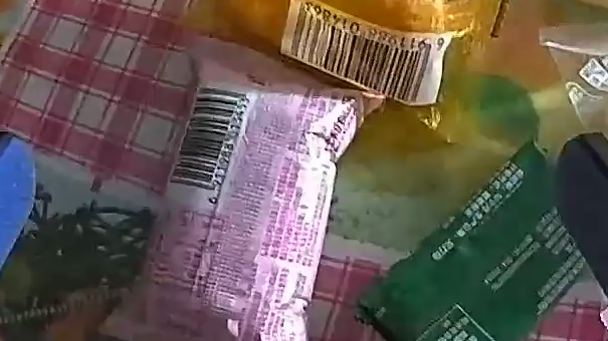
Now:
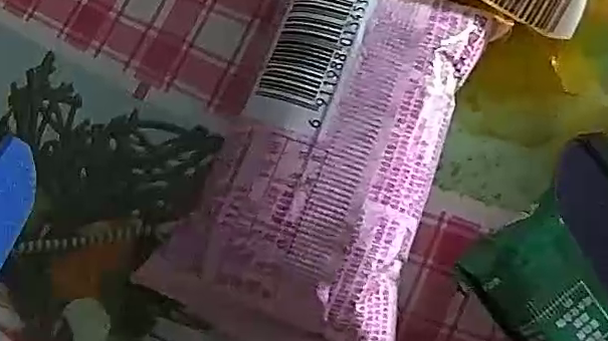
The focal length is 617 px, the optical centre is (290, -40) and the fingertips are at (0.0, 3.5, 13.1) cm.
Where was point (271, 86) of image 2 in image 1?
[179, 174]
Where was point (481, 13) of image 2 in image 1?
[350, 93]
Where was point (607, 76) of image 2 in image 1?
[487, 124]
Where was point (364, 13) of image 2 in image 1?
[246, 109]
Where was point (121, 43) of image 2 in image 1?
[77, 147]
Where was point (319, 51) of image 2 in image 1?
[212, 143]
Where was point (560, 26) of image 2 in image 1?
[419, 95]
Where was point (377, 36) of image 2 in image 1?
[257, 126]
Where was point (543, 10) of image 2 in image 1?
[400, 85]
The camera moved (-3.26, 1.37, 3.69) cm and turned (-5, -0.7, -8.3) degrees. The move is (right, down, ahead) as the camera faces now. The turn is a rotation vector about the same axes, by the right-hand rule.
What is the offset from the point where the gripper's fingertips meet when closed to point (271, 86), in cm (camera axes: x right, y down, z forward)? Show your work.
In image 1: (179, 174)
Lens distortion: large, but it has little effect on this depth
With the camera's turn undone = (179, 174) rotated by (5, 0.7, 8.3) degrees = (164, 98)
Shift in x = 164 - 271 = -107 px
Pixels from centre = 164 - 290 = -126 px
Depth = (focal length · move right - pixels from centre · move ahead) / shift = (617 · (-3.26) - (-126) · 3.69) / (-107) = (-2011.42 - (-464.94)) / (-107) = -1546.48 / (-107) = 14.5 cm
Right of the camera = (x - centre x) · depth / focal length = (271 - 290) · 14.5 / 617 = -0.4 cm
Down from the camera = (y - centre y) · depth / focal length = (86 - (-40)) · 14.5 / 617 = 3.0 cm
Offset = (right, down, depth) - fingertips = (-0.4, 3.0, 14.5) - (0.0, 3.5, 13.1) = (-0.4, -0.5, 1.4) cm
Is that point where the fingertips would close? maybe
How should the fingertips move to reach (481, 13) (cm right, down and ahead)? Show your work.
In image 1: (350, 93)
Lens distortion: small
With the camera's turn undone = (350, 93) rotated by (5, 0.7, 8.3) degrees = (341, 46)
Shift in x = 341 - 481 = -140 px
Pixels from centre = 341 - 290 = 51 px
Depth = (focal length · move right - pixels from centre · move ahead) / shift = (617 · (-3.26) - 51 · 3.69) / (-140) = (-2011.42 - 188.19) / (-140) = -2199.61 / (-140) = 15.7 cm
Right of the camera = (x - centre x) · depth / focal length = (481 - 290) · 15.7 / 617 = 4.9 cm
Down from the camera = (y - centre y) · depth / focal length = (13 - (-40)) · 15.7 / 617 = 1.3 cm
Offset = (right, down, depth) - fingertips = (4.9, 1.3, 15.7) - (0.0, 3.5, 13.1) = (4.9, -2.2, 2.6) cm
Is that point where the fingertips would close? no
